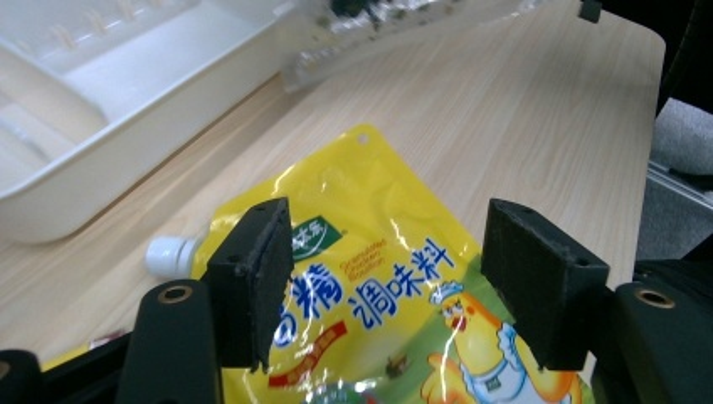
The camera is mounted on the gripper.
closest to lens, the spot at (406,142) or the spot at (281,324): The spot at (281,324).
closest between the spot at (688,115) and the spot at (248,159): The spot at (248,159).
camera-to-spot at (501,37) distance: 34.4cm.
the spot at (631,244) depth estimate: 23.2cm.
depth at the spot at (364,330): 15.9cm.
